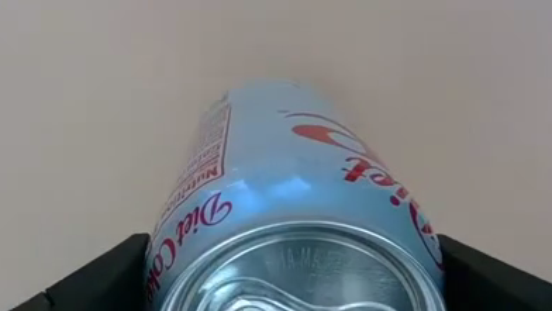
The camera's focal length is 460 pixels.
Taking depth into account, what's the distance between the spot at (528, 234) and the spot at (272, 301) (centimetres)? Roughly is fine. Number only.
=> 22
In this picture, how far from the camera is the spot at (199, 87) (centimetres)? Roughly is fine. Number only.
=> 24
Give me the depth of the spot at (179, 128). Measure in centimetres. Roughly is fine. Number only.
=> 24
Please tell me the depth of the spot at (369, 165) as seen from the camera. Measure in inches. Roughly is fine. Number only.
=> 4
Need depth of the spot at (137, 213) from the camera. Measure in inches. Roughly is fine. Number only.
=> 10
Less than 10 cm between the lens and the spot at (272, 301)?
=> yes
